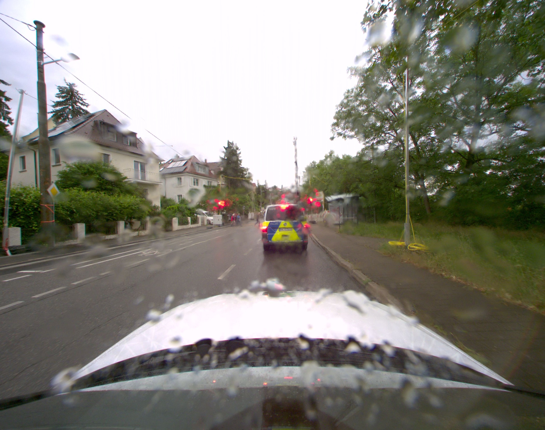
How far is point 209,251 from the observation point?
8430mm

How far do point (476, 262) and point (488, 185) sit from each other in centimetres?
862

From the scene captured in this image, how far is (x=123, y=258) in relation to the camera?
720cm

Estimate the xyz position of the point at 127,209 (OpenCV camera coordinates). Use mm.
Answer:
(-9674, -275, 13237)

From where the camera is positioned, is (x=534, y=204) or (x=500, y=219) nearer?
(x=534, y=204)

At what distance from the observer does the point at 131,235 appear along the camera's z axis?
13502 millimetres

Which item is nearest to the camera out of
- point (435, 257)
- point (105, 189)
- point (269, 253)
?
point (435, 257)

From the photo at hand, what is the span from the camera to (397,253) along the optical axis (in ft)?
19.4

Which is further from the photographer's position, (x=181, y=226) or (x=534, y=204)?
(x=181, y=226)

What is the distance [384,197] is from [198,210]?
23097 millimetres

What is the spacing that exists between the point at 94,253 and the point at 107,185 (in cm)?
1221

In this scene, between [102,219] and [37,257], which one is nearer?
[37,257]

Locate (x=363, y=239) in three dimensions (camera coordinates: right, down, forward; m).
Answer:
(4.54, 1.30, 10.58)

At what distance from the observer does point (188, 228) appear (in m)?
20.7

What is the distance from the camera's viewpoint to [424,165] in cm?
1111

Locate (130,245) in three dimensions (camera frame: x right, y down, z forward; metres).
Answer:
(-7.29, 1.59, 10.20)

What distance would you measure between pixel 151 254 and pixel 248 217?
4011 cm

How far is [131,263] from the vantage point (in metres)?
6.37

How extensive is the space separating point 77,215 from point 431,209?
2060 cm

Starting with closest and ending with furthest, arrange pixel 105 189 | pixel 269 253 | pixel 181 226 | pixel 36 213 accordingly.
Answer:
pixel 269 253, pixel 36 213, pixel 105 189, pixel 181 226

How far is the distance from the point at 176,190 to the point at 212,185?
758 centimetres

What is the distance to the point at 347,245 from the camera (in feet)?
27.7

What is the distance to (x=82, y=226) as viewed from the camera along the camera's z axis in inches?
407
